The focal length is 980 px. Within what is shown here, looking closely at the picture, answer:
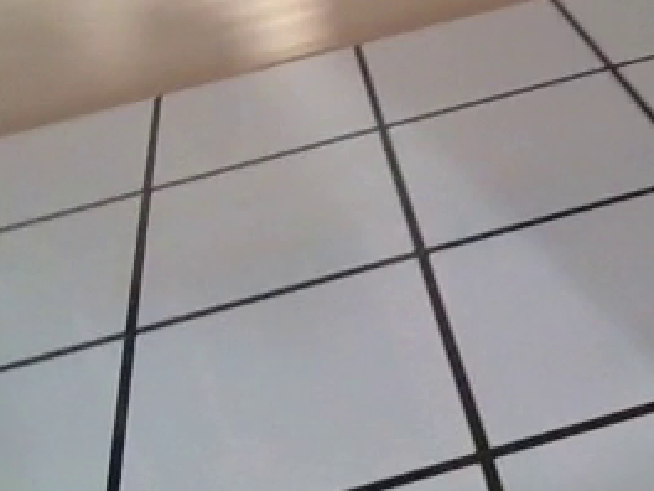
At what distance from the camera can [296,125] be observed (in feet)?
1.443

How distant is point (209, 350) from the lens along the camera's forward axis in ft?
1.039

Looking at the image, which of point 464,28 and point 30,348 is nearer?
point 30,348

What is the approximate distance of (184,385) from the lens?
1.002 ft

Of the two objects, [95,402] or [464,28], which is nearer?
[95,402]

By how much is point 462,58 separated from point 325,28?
82 mm

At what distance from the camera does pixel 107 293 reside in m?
0.362

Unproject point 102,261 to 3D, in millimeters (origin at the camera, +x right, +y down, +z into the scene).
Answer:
(-82, 7, 384)

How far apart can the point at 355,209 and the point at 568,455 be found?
15.4 centimetres

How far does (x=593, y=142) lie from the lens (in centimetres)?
36.3

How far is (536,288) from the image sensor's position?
29.8 centimetres

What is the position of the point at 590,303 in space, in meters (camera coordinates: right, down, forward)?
(0.079, 0.017, 0.285)

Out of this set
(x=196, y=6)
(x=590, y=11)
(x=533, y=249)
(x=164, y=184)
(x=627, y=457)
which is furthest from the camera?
(x=196, y=6)

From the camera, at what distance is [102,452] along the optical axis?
0.951 ft

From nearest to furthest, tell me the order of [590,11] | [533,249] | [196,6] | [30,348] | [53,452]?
[53,452], [533,249], [30,348], [590,11], [196,6]

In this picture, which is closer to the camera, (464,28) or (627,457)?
(627,457)

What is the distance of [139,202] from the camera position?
416 mm

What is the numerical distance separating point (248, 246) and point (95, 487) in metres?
0.115

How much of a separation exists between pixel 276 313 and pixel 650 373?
0.411 feet

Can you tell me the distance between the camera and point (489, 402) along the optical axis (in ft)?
0.856

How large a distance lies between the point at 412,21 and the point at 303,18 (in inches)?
2.13

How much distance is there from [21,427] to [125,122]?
0.691 feet

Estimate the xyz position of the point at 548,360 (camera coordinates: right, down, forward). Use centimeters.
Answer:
(6.2, 3.2, 26.9)
